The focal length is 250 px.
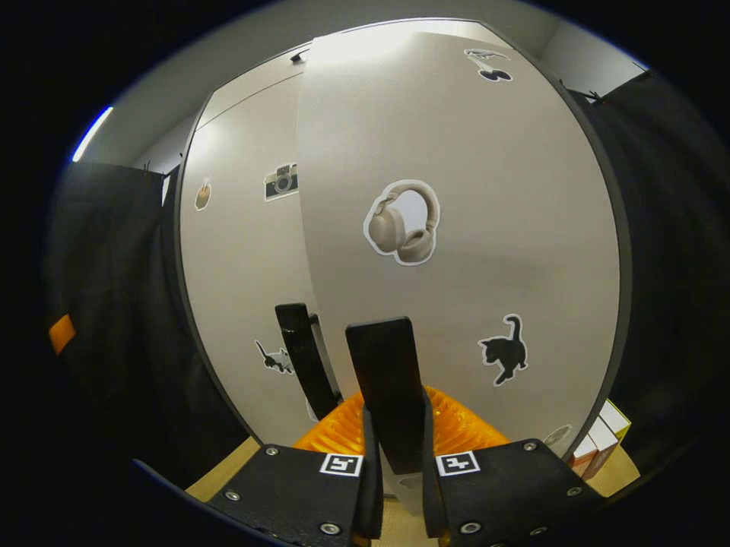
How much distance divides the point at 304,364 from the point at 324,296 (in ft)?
0.23

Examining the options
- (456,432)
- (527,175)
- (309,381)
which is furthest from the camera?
(309,381)

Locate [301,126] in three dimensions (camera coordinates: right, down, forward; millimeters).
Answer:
(-57, -137, 164)

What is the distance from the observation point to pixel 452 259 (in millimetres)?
160

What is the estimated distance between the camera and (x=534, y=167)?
0.14m

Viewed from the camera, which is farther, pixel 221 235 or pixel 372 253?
pixel 221 235

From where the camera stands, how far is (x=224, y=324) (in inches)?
10.05

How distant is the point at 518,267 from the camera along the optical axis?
0.492ft

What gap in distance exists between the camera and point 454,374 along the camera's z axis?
0.550ft

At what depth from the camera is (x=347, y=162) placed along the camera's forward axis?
0.523ft

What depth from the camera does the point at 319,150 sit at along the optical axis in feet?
0.53

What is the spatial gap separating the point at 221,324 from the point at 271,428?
0.20 metres

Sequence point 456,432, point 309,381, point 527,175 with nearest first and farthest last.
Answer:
point 456,432, point 527,175, point 309,381

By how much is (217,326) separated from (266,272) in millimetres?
122

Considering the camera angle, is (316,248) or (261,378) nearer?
(316,248)

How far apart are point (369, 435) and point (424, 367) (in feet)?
0.29

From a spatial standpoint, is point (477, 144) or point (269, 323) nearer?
point (477, 144)

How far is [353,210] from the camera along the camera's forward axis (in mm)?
163

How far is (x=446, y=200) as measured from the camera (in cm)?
15.5

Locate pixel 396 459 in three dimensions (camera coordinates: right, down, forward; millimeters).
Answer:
(13, 122, 102)

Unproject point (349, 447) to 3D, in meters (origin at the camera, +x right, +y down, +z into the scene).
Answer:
(-0.010, 0.084, 0.080)

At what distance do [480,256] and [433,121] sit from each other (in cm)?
12.1

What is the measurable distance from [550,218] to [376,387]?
17.5 cm
